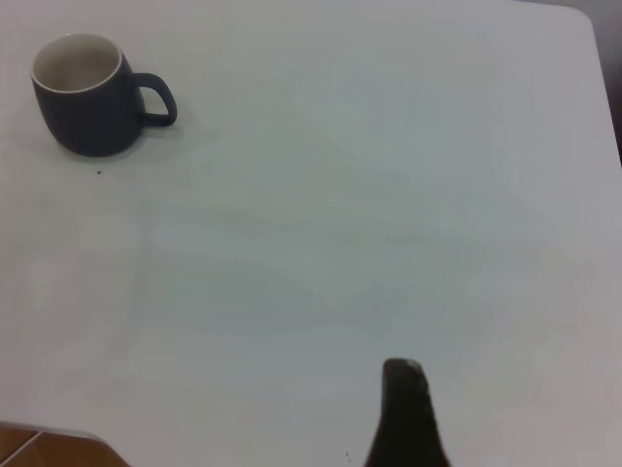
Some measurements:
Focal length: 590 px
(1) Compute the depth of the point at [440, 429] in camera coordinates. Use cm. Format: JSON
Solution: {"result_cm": 45.5}
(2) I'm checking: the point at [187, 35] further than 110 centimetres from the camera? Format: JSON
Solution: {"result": false}
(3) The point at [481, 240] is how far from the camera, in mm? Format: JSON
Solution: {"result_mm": 544}
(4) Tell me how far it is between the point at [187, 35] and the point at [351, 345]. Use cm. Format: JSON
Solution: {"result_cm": 41.2}
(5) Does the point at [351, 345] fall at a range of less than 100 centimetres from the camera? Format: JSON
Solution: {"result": true}
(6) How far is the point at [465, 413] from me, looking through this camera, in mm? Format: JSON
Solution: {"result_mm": 462}
